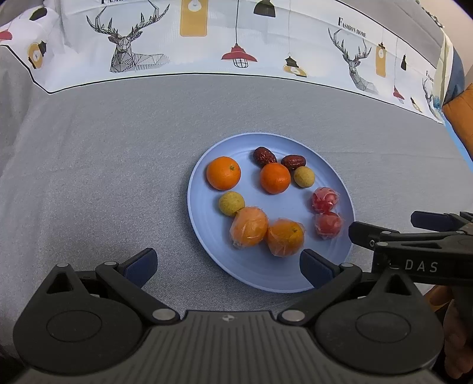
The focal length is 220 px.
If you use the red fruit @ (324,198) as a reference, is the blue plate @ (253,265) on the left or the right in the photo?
left
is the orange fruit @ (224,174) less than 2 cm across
nope
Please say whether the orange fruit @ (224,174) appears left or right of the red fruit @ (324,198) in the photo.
left
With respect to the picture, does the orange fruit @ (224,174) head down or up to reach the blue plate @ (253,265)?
down
